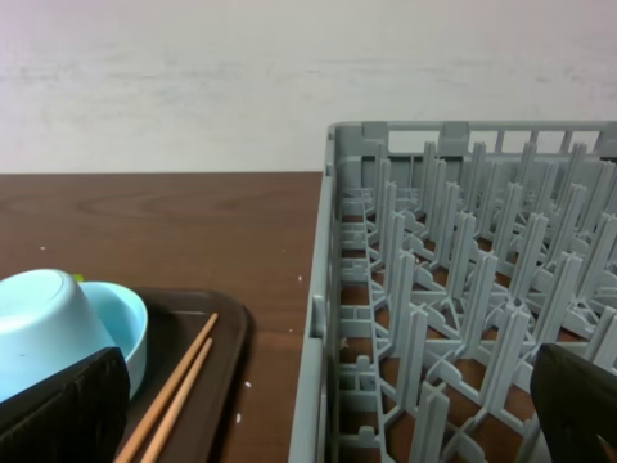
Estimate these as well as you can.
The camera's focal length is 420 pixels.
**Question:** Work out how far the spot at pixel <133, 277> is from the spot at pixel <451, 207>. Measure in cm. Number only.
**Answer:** 31.0

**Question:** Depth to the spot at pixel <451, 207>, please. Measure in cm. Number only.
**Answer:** 37.4

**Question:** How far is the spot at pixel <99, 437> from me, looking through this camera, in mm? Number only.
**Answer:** 86

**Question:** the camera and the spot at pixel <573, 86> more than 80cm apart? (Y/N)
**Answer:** N

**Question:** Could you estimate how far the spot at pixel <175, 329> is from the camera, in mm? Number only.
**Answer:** 343

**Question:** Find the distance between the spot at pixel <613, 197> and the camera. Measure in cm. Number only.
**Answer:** 44.0

